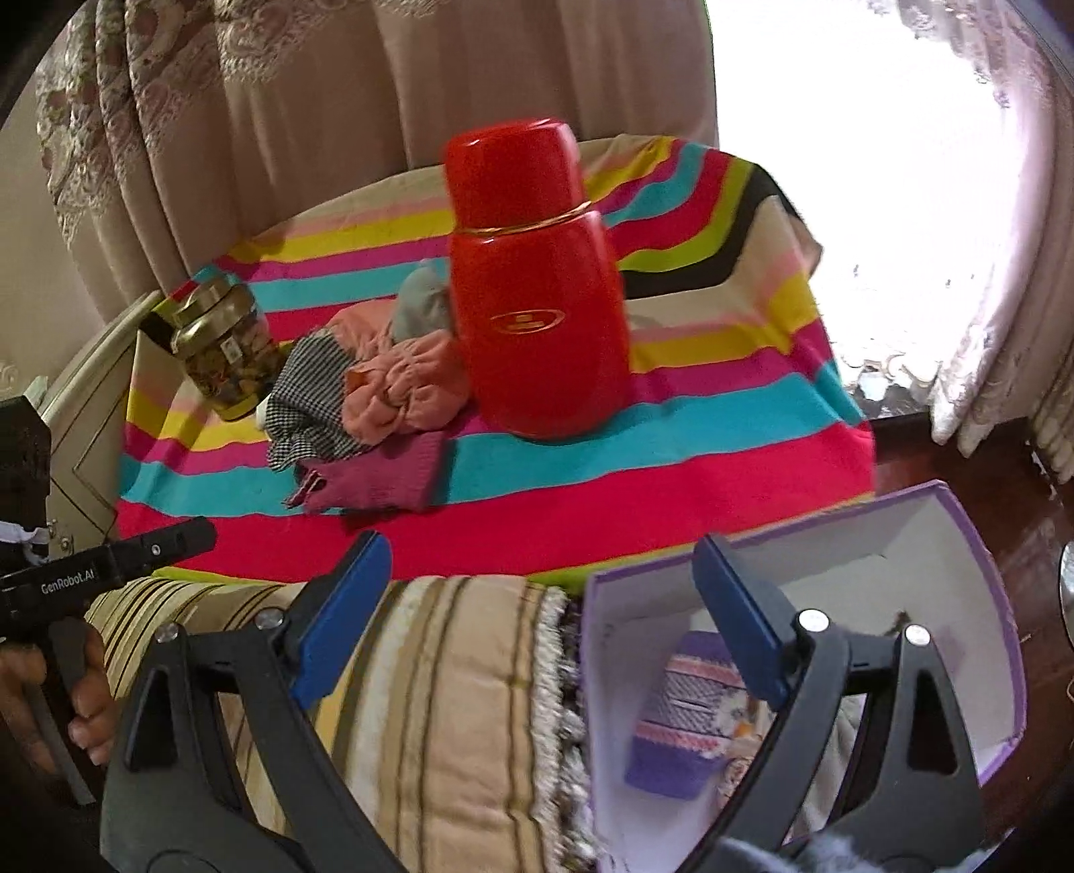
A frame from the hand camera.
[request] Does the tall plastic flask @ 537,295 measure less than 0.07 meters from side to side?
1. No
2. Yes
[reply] 1
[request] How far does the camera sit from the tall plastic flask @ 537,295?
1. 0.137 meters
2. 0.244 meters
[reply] 2
